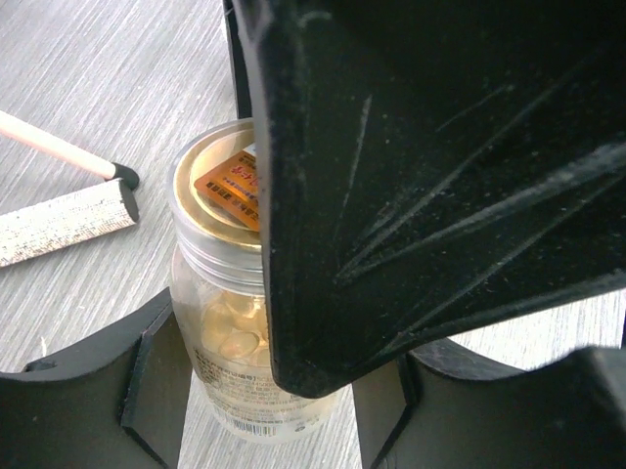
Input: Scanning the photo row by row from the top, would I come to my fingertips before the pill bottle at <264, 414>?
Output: Yes.
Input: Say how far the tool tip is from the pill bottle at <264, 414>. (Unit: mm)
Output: Around 49 mm to the pill bottle at <264, 414>.
